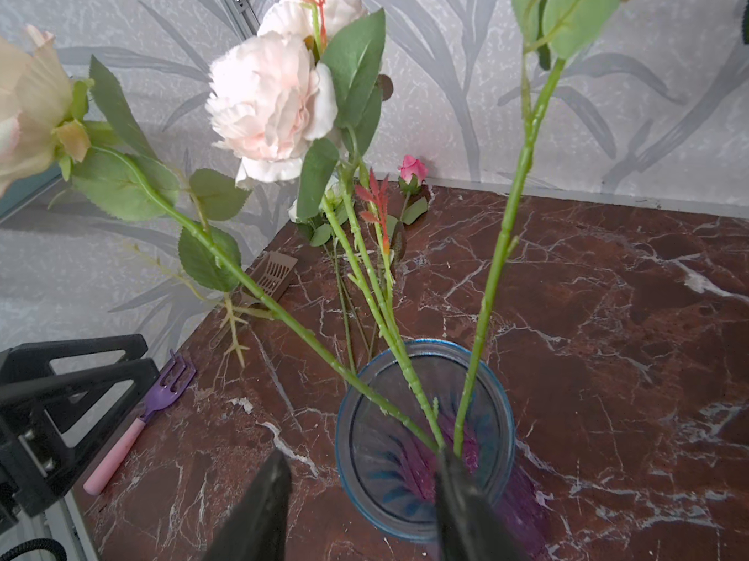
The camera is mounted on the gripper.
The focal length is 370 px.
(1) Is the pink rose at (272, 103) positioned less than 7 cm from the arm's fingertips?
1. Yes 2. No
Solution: 2.
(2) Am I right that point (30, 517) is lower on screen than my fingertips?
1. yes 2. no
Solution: 1.
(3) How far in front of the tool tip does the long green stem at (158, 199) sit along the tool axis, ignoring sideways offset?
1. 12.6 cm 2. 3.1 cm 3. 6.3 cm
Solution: 1.
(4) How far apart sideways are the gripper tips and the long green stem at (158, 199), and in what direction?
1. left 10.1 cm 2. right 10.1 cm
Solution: 1.
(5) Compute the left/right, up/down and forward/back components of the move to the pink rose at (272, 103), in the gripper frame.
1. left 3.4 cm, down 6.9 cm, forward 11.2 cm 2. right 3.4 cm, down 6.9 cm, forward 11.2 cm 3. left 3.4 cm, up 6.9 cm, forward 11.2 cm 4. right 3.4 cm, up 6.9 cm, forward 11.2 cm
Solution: 3.
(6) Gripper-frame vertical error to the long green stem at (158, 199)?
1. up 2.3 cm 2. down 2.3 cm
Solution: 1.
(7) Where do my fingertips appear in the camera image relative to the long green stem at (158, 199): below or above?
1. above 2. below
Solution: 2.
